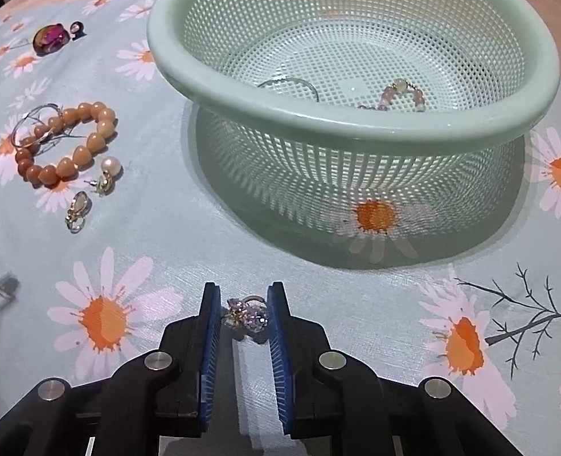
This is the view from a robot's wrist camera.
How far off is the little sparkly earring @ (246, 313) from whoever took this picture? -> Around 13.1 centimetres.
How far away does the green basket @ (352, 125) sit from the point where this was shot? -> Its depth is about 9.6 centimetres.
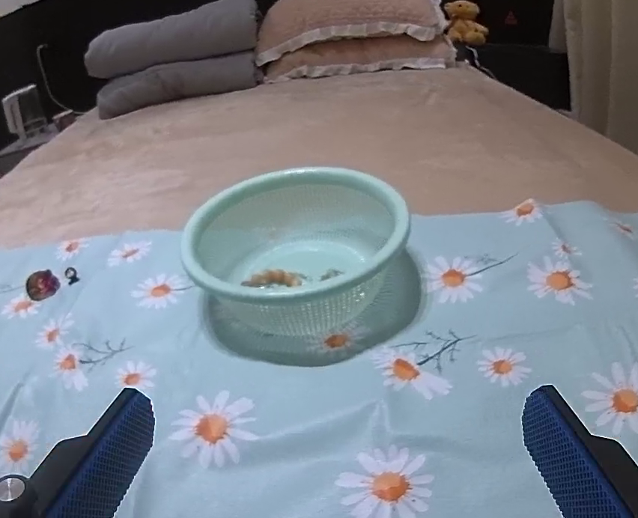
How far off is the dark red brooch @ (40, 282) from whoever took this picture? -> Around 50.3 centimetres.
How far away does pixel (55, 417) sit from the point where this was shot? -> Its depth is about 33.1 centimetres.
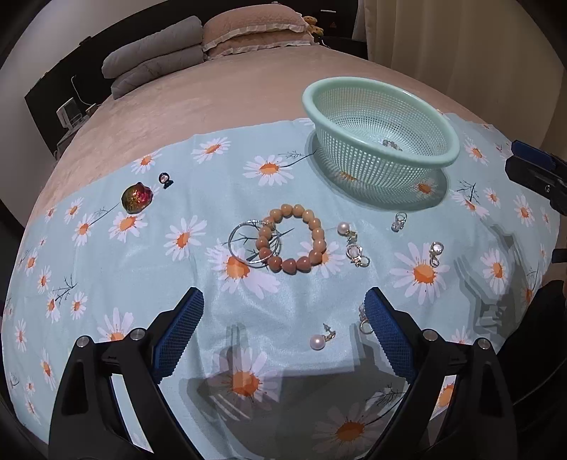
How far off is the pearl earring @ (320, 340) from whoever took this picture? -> Around 15.3 centimetres.
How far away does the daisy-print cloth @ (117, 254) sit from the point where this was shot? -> Its depth is about 20.6 centimetres.
